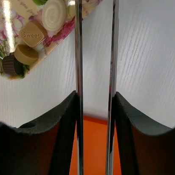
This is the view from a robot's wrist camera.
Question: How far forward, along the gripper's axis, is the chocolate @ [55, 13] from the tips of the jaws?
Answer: about 3.2 inches

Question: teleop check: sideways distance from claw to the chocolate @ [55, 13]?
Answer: left: 1.7 inches

